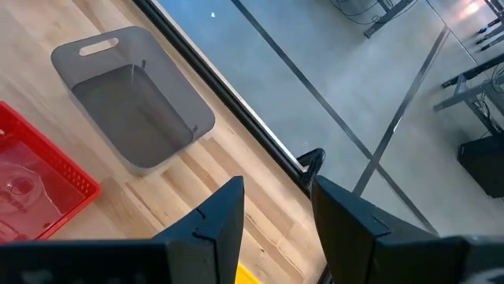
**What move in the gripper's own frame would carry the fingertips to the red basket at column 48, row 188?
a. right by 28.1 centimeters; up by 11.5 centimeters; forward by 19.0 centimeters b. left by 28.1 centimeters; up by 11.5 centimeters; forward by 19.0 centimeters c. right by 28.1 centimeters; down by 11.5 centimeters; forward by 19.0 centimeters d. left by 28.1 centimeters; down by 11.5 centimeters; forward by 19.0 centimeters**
d. left by 28.1 centimeters; down by 11.5 centimeters; forward by 19.0 centimeters

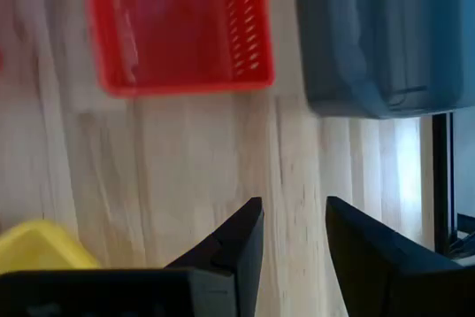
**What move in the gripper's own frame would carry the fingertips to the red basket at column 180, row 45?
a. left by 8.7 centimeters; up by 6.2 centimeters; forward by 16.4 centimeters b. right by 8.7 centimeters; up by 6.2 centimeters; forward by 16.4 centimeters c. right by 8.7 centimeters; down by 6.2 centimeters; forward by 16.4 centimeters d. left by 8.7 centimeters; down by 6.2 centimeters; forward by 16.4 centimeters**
a. left by 8.7 centimeters; up by 6.2 centimeters; forward by 16.4 centimeters

